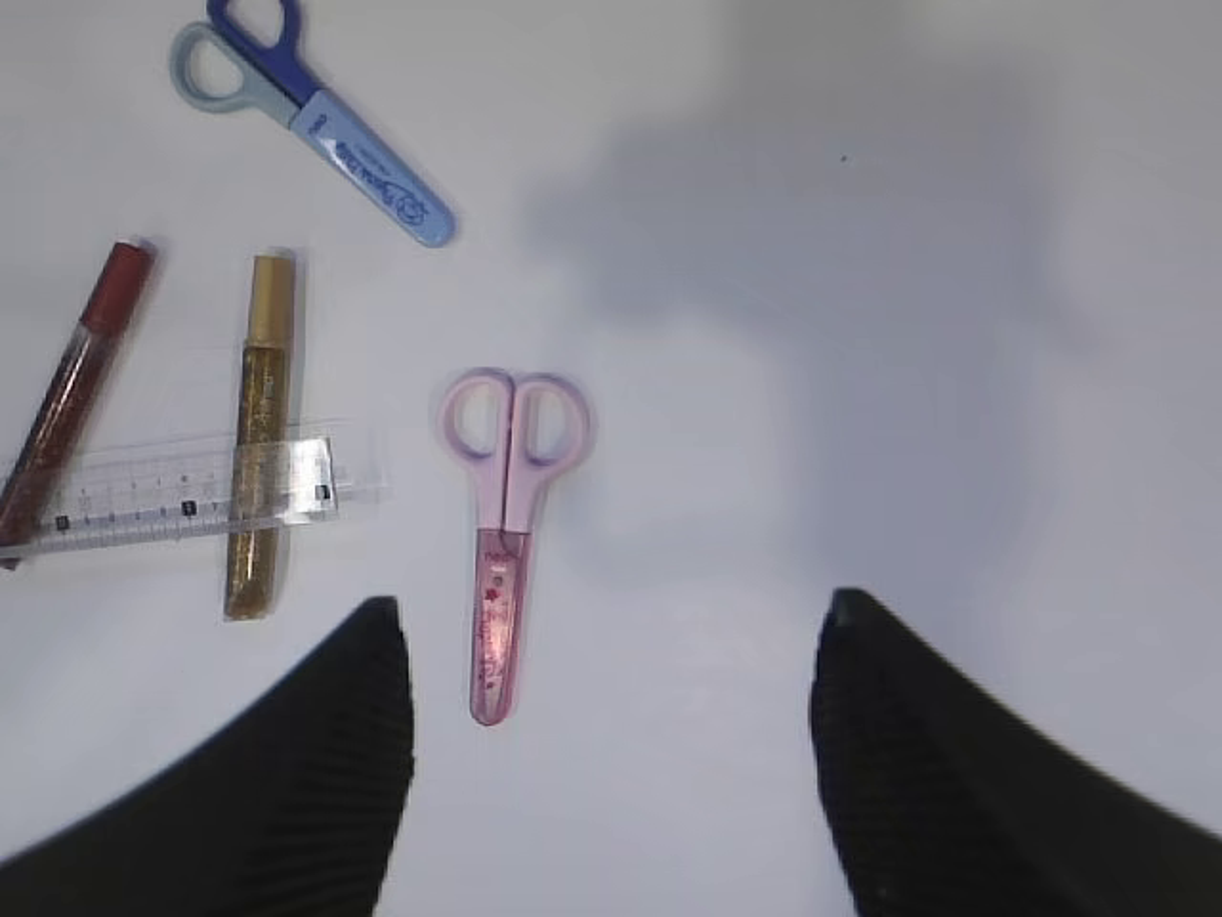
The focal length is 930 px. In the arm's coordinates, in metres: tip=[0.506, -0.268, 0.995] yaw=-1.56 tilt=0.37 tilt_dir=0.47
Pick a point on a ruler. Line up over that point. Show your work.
Ruler: at (167, 491)
Spot straight below the gripper: (695, 439)
Error right in the image ≈ -0.191 m
Error up in the image ≈ -0.021 m
Image right, in the arm's axes = (cos(yaw), sin(yaw)) = (cos(-1.56), sin(-1.56)) = (0.011, -1.000)
Image up, in the arm's axes = (-sin(yaw), cos(yaw)) = (1.000, 0.011)
Move = error right × image right + error up × image up = -0.191 × (0.011, -1.000) + (-0.021) × (1.000, 0.011) = (-0.023, 0.191) m
Target = tip + move = (0.506, -0.268) + (-0.023, 0.191) = (0.483, -0.077) m
Length of the move = √((-0.023)² + 0.191²) = 0.192 m
Lined up to begin with (within 0.02 m)? 0.192 ≥ 0.02, so no
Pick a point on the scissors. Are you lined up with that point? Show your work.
Scissors: at (277, 86)
Spot straight below the gripper: (695, 439)
Error right in the image ≈ -0.149 m
Error up in the image ≈ 0.123 m
Image right, in the arm's axes = (cos(yaw), sin(yaw)) = (cos(-1.56), sin(-1.56)) = (0.011, -1.000)
Image up, in the arm's axes = (-sin(yaw), cos(yaw)) = (1.000, 0.011)
Move = error right × image right + error up × image up = -0.149 × (0.011, -1.000) + 0.123 × (1.000, 0.011) = (0.121, 0.150) m
Target = tip + move = (0.506, -0.268) + (0.121, 0.150) = (0.627, -0.118) m
Length of the move = √(0.121² + 0.150²) = 0.193 m
Lined up (within 0.02 m)? 0.193 ≥ 0.02, so no
